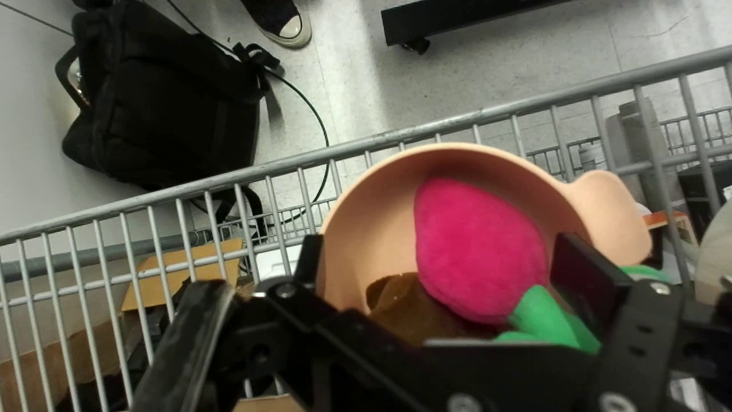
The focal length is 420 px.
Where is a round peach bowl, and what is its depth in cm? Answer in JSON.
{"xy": [366, 228], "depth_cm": 19.9}
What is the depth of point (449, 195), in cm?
17.9
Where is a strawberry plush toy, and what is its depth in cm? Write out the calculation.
Position in the image: (480, 246)
Endpoints: (472, 320), (536, 227)
Apparent size = √((536 - 472)² + (320 - 227)²) = 113 px
True size ≈ 4.7 cm
Distance from the camera = focal length · true size / apparent size = 420 · 4.7 / 113 = 17.5 cm
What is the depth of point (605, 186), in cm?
15.8
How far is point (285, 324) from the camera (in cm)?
10.6
